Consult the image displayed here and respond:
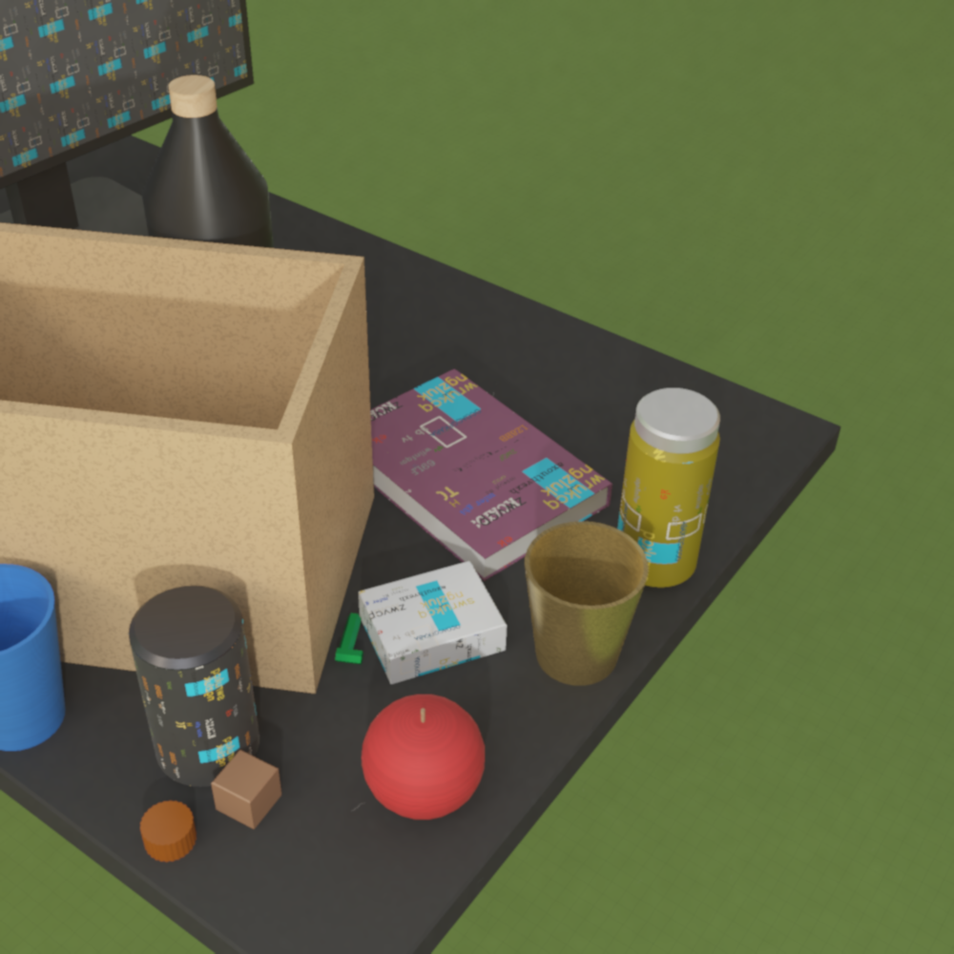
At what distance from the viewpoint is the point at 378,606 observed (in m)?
0.91

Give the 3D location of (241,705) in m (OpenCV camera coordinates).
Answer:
(-0.143, 0.139, 0.793)

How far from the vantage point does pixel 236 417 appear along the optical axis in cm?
98.2

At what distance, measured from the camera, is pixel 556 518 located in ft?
3.25

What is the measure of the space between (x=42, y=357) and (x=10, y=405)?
0.22 m

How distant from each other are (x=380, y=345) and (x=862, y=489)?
1226mm

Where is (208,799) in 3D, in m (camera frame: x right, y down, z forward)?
(-0.168, 0.202, 0.816)

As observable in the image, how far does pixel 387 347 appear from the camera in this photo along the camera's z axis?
118.1 centimetres

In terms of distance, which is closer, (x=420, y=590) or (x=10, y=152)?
(x=420, y=590)

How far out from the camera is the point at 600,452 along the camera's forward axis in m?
1.08

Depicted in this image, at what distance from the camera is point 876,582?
6.564 ft

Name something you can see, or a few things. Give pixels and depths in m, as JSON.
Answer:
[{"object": "can", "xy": [195, 681], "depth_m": 0.752}, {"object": "hex key", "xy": [349, 642], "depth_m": 0.905}]

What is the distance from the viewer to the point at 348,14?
360.1 centimetres

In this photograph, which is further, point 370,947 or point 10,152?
point 10,152

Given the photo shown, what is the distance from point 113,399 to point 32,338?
0.07 metres

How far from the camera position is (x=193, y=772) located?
808 millimetres

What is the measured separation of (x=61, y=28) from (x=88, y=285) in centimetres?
39.0

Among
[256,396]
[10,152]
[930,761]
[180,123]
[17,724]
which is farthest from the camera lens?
[930,761]
